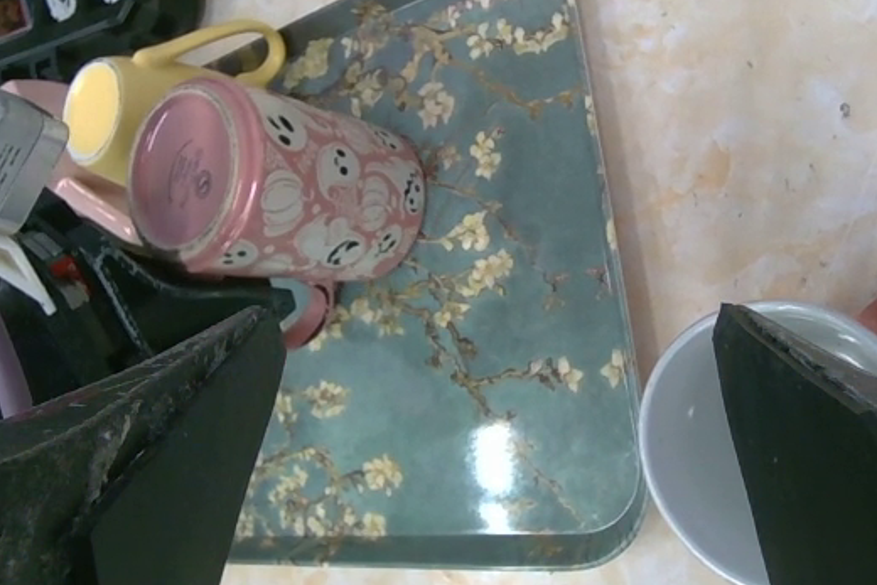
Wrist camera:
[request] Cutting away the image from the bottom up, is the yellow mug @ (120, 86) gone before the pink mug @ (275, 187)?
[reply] no
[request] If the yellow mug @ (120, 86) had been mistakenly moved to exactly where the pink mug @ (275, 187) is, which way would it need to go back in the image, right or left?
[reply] left
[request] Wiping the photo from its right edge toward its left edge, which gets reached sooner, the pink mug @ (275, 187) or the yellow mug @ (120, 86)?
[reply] the pink mug
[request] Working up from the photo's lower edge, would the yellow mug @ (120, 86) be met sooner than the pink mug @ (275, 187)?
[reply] no
